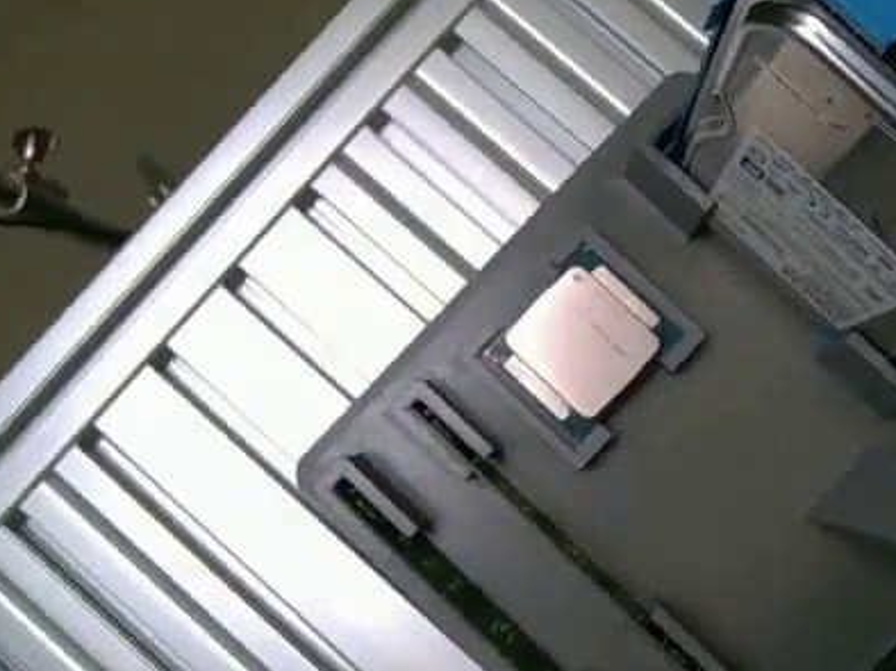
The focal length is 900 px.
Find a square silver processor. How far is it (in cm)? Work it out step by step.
Position in the image: (583, 344)
Opposite edges: (532, 393), (630, 294)
Size in the image = √((630 − 532)² + (393 − 294)²) = 139 px
True size ≈ 4.8 cm
Distance from the camera = focal length × true size / size in the image = 900 × 4.8 / 139 = 31.1 cm
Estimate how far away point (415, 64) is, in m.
0.34
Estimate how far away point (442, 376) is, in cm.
31.8
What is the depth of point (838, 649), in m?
0.31
